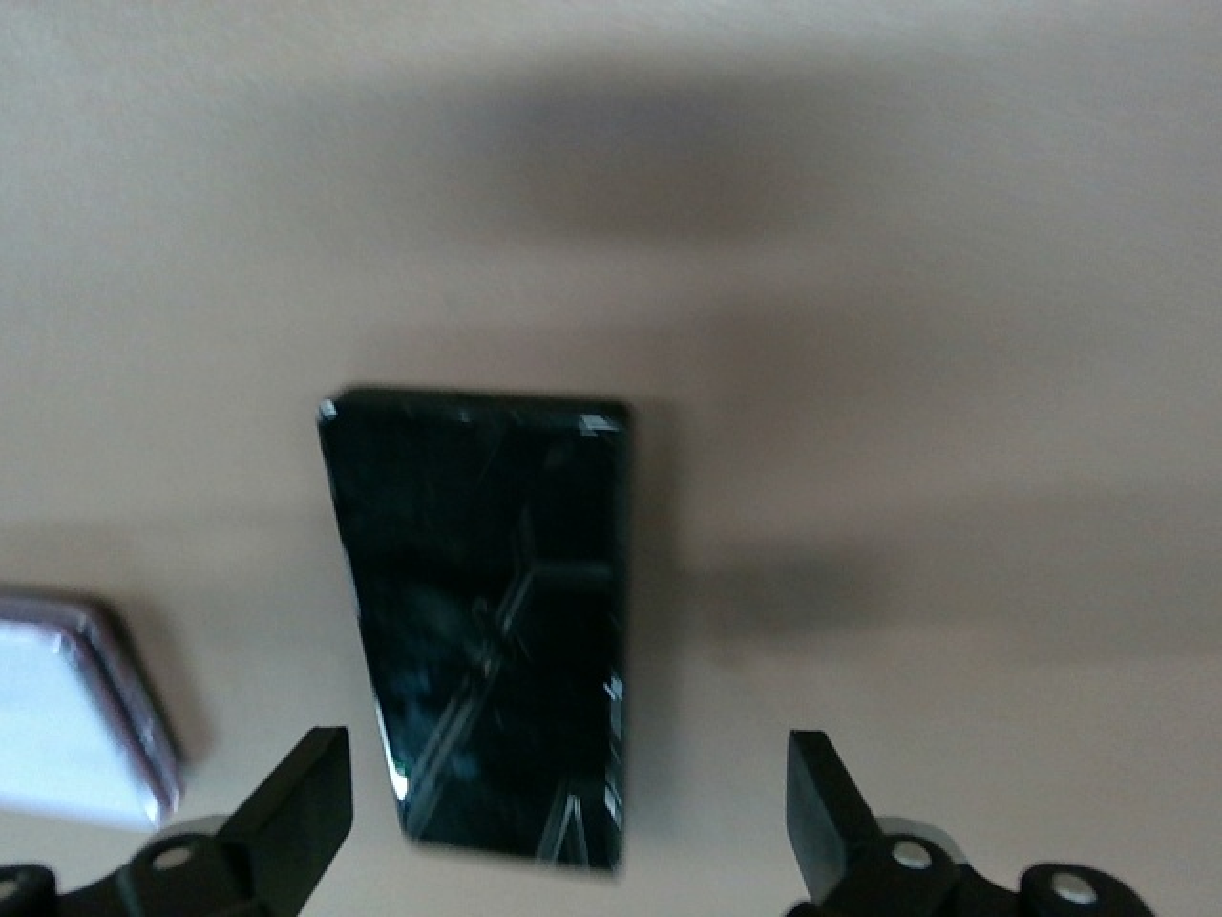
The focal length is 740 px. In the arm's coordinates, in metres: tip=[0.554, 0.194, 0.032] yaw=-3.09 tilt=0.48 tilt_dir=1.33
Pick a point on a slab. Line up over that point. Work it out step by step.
Slab: at (487, 631)
Going straight down, the gripper lands at: (590, 661)
Error right in the image ≈ -0.026 m
Error up in the image ≈ 0.006 m
Image right, in the arm's axes = (cos(yaw), sin(yaw)) = (cos(-3.09), sin(-3.09)) = (-0.999, -0.052)
Image up, in the arm's axes = (-sin(yaw), cos(yaw)) = (0.052, -0.999)
Move = error right · image right + error up · image up = -0.026 · (-0.999, -0.052) + 0.006 · (0.052, -0.999) = (0.026, -0.005) m
Goal = tip + move = (0.554, 0.194) + (0.026, -0.005) = (0.580, 0.189) m
Length of the move = √(0.026² + (-0.005)²) = 0.026 m
Lined up to begin with (within 0.02 m)? 0.026 ≥ 0.02, so no
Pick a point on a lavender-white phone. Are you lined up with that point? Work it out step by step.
Lavender-white phone: at (67, 698)
Going straight down, the gripper lands at: (590, 661)
Error right in the image ≈ -0.156 m
Error up in the image ≈ -0.028 m
Image right, in the arm's axes = (cos(yaw), sin(yaw)) = (cos(-3.09), sin(-3.09)) = (-0.999, -0.052)
Image up, in the arm's axes = (-sin(yaw), cos(yaw)) = (0.052, -0.999)
Move = error right · image right + error up · image up = -0.156 · (-0.999, -0.052) + (-0.028) · (0.052, -0.999) = (0.154, 0.036) m
Goal = tip + move = (0.554, 0.194) + (0.154, 0.036) = (0.708, 0.230) m
Length of the move = √(0.154² + 0.036²) = 0.158 m
Lined up (within 0.02 m)? 0.158 ≥ 0.02, so no
